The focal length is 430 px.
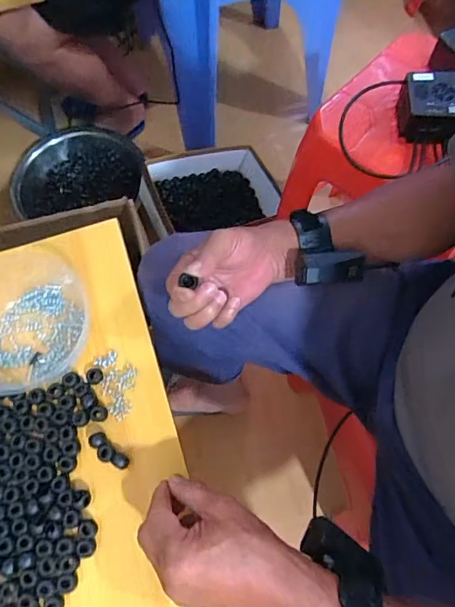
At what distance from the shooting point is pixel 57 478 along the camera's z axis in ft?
1.33

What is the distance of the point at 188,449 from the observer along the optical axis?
0.85 m

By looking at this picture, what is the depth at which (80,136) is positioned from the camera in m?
1.06

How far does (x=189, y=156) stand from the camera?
0.97m

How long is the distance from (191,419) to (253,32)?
1093mm

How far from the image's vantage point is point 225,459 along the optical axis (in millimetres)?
852

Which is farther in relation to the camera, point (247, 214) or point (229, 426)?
point (247, 214)

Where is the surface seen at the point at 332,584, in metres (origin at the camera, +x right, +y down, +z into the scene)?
(0.078, 0.209, 0.306)

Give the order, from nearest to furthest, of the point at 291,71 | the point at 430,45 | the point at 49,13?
the point at 430,45
the point at 49,13
the point at 291,71

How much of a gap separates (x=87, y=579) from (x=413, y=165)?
1.972ft

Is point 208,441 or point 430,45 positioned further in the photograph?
point 208,441

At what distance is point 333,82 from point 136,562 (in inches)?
51.88

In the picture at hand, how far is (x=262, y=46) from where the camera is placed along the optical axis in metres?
1.23

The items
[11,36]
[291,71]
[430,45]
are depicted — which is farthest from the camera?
[291,71]

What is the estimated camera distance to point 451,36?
0.58 meters

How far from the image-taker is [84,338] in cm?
46.4

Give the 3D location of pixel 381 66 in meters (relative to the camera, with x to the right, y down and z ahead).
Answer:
(0.226, -0.345, 0.631)

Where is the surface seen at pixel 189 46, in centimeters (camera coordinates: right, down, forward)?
(-7.6, -51.8, 88.8)

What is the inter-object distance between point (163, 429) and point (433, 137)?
49.8cm

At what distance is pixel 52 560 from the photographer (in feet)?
1.24

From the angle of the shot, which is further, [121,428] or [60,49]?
[60,49]

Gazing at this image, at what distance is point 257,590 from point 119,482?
17.4cm

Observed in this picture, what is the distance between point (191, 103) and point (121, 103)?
0.17m
